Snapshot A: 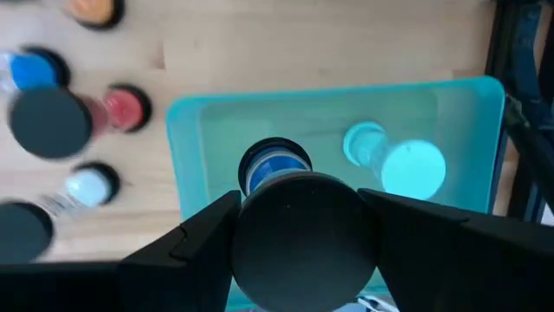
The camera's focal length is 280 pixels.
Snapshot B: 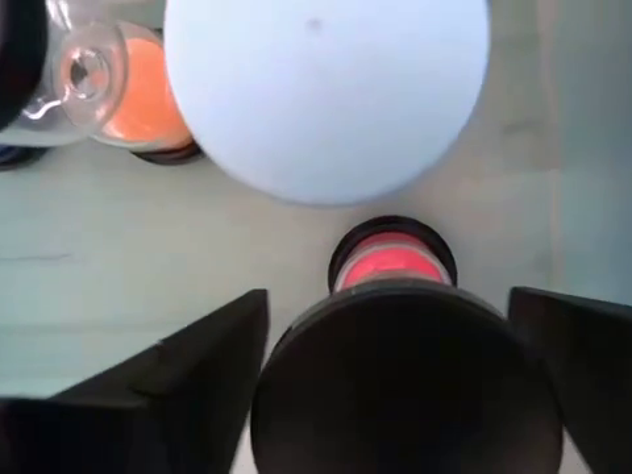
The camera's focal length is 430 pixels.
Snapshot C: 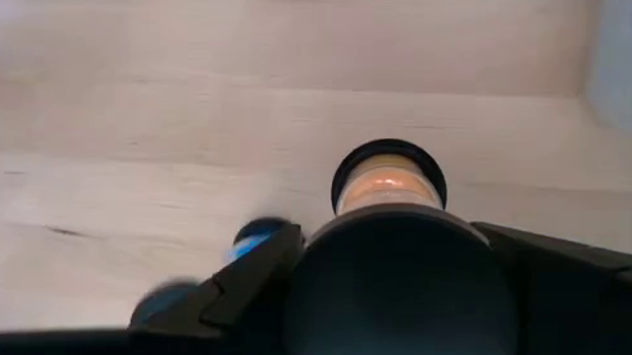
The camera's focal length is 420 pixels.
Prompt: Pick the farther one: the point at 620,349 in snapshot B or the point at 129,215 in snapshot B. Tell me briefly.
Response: the point at 129,215 in snapshot B

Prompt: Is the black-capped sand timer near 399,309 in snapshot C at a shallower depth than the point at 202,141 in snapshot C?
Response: yes

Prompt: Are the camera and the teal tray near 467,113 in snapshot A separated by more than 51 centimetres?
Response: no

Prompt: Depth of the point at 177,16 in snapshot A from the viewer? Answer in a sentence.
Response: I'd say 24.5 centimetres.

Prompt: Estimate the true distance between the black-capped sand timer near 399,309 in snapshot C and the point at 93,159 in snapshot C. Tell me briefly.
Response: About 25.5 centimetres apart.

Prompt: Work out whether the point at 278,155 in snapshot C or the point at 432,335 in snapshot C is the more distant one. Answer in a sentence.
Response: My answer is the point at 278,155 in snapshot C.

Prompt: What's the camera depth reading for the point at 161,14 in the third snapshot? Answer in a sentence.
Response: The camera is 24.7 centimetres from the point at 161,14 in the third snapshot.

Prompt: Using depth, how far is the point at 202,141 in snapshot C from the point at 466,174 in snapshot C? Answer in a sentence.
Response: They're about 15.3 centimetres apart.

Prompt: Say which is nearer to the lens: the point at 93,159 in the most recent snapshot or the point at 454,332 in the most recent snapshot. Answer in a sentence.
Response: It looks like the point at 454,332 in the most recent snapshot is nearer.

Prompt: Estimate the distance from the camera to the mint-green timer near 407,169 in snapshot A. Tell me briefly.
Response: Estimated at 18.7 centimetres.

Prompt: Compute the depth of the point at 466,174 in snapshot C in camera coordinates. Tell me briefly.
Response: Maybe 21.8 centimetres.

